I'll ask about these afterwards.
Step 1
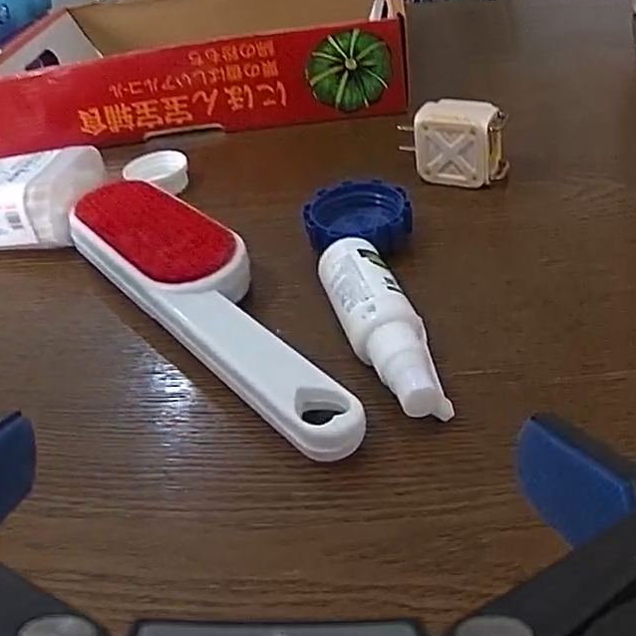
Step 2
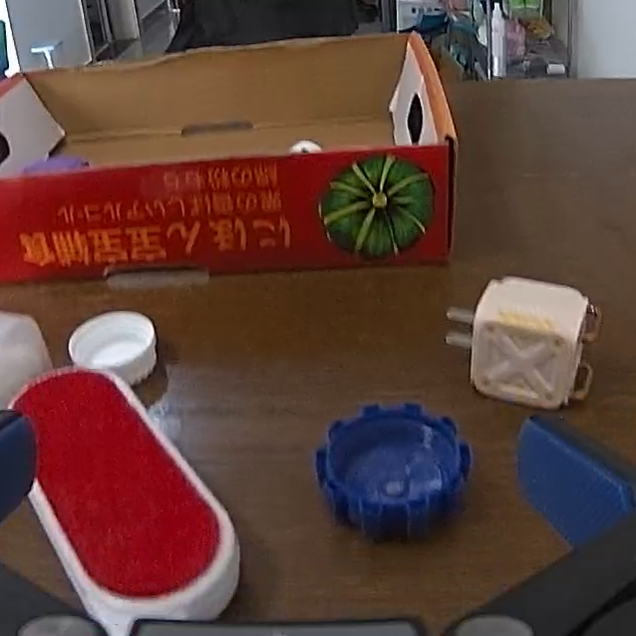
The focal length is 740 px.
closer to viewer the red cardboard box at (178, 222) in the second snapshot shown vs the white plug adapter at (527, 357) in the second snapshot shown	The white plug adapter.
